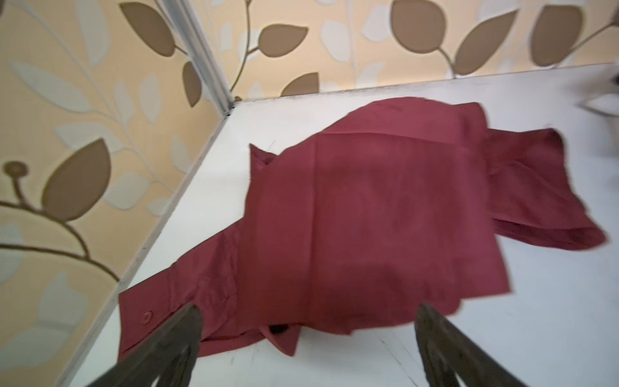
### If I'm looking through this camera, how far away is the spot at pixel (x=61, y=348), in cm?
Roughly 25.0 cm from the viewpoint.

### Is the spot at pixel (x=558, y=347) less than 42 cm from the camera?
yes

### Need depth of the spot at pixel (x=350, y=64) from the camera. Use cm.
44.9 cm or so.

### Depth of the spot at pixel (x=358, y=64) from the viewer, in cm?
Roughly 44.7 cm.

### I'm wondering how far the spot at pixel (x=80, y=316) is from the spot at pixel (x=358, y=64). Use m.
It's about 0.577 m.

